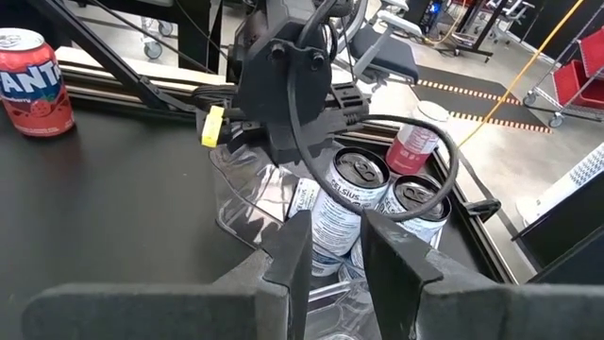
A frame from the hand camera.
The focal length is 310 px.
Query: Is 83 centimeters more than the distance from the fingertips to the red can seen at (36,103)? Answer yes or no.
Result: yes
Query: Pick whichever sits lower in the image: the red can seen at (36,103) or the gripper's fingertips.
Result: the gripper's fingertips
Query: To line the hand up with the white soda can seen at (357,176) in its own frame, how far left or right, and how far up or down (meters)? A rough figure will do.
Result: right 0.03 meters and down 0.04 meters
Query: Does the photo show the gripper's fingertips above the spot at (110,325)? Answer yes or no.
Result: yes
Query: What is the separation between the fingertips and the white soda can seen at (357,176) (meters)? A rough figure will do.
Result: about 0.15 meters
